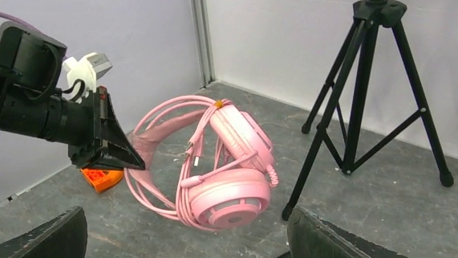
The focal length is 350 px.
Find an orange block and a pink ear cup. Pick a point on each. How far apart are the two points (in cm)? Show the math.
Orange block: at (103, 179), depth ~ 70.4 cm
Pink ear cup: at (231, 196), depth ~ 40.2 cm
Offset in the image plane ~ 22.4 cm
Depth offset = 70.4 - 40.2 = 30.2 cm
Distance = sqrt(offset in the image plane**2 + depth offset**2) = sqrt(22.4**2 + 30.2**2) = 37.6 cm
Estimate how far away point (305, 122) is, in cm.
78.4
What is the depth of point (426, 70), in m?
0.615
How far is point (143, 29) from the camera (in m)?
0.869
